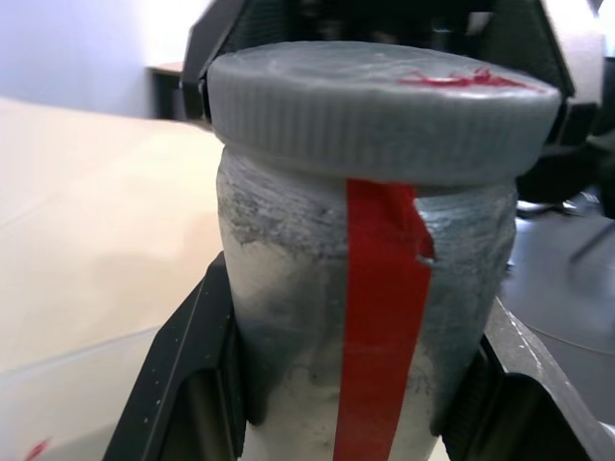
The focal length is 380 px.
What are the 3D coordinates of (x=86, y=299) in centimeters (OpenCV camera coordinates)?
(-15.5, 4.8, 26.6)

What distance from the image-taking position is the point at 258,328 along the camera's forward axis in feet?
0.199

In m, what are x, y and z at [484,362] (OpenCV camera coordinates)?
(0.028, 0.021, 0.060)

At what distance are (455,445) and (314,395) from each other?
2.8 centimetres

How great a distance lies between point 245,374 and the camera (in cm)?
6.8

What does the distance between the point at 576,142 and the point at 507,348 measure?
0.118 feet

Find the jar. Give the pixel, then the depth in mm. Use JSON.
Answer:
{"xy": [287, 317], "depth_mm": 57}

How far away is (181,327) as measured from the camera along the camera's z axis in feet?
0.209

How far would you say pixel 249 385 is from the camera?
0.224 feet

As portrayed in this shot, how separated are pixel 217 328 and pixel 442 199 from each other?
0.040 meters

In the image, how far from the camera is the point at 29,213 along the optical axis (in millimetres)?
361

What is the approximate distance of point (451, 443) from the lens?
0.068 metres

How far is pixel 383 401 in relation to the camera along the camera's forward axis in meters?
0.060

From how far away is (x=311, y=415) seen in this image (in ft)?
0.205
